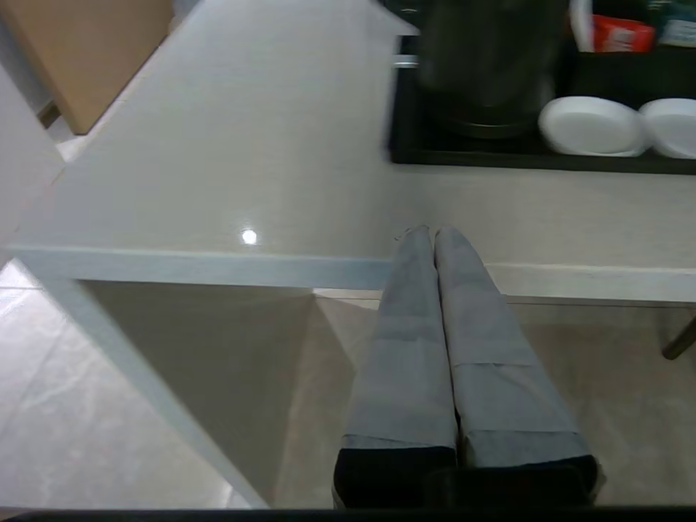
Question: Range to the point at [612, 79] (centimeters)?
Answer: 46.2

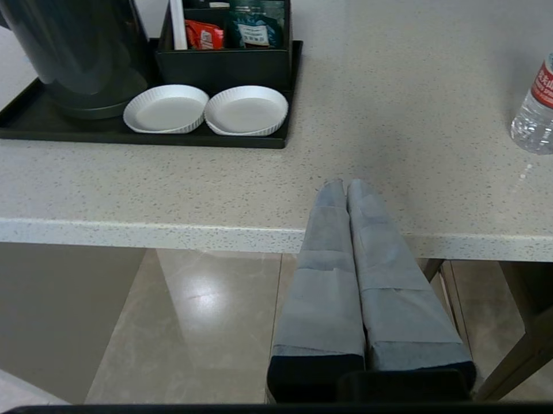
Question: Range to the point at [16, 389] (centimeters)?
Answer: 112.3

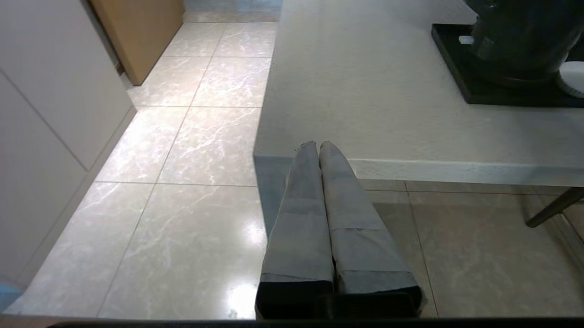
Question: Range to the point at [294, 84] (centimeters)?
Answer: 48.3

